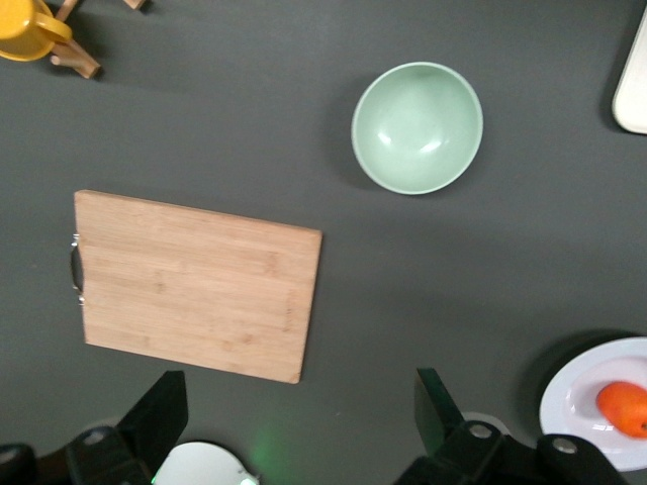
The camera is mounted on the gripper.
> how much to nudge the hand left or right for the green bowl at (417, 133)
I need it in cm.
From here, 11.5cm to the right.
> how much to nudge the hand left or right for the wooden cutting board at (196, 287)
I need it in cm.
From here, 17.1cm to the left.
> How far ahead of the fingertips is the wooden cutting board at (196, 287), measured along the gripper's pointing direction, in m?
Approx. 0.378m.
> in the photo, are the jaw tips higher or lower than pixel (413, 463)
The jaw tips are higher in the photo.
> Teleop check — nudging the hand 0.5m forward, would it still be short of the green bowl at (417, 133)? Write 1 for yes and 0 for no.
0
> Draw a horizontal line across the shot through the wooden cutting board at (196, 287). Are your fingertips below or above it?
In the shot, the fingertips are below the wooden cutting board at (196, 287).
